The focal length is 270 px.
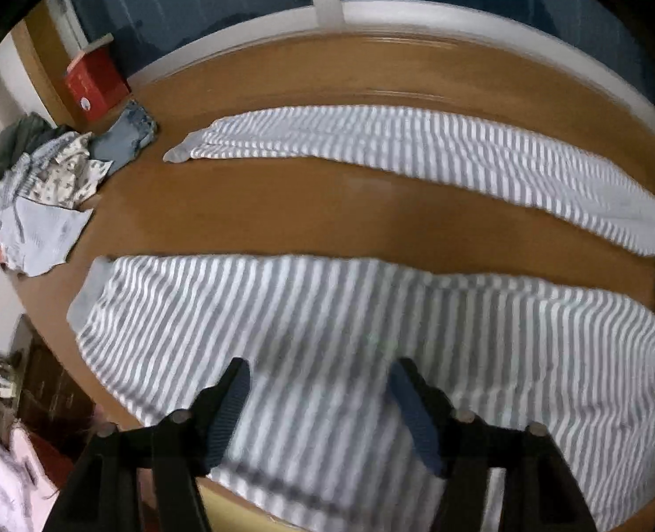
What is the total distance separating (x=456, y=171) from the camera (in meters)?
0.204

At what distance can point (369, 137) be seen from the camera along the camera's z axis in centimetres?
24.3

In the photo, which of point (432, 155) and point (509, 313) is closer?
point (509, 313)

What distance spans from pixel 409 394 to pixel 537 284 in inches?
4.80

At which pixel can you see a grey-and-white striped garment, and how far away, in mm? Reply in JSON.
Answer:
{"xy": [350, 322], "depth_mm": 156}

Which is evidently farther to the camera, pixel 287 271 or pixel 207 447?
pixel 287 271

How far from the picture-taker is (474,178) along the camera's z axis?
0.649 ft

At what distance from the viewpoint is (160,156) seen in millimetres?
336

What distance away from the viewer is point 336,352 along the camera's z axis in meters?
0.148

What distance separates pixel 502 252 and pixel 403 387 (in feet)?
0.409

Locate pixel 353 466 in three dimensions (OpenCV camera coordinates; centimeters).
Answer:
(1.4, 10.2, 11.1)

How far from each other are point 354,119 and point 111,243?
0.312 metres

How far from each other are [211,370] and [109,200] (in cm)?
35.1

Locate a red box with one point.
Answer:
(95, 87)

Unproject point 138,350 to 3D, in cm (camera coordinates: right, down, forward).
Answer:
(-15.0, 6.4, 17.0)

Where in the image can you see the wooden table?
[283,207]

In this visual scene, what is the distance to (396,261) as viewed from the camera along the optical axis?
0.173 meters

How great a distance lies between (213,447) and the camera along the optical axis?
6.7 cm

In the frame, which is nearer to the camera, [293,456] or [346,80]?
[293,456]

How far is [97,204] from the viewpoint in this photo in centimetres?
32.1
